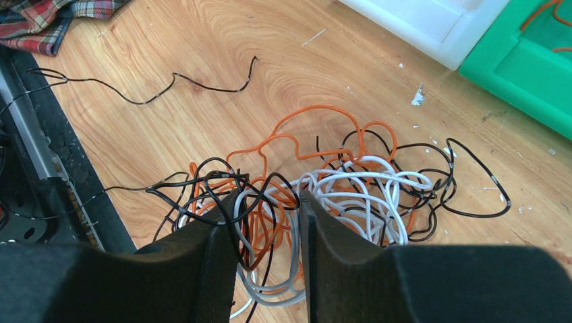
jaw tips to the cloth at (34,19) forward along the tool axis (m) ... 0.217
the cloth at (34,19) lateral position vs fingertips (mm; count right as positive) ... -249
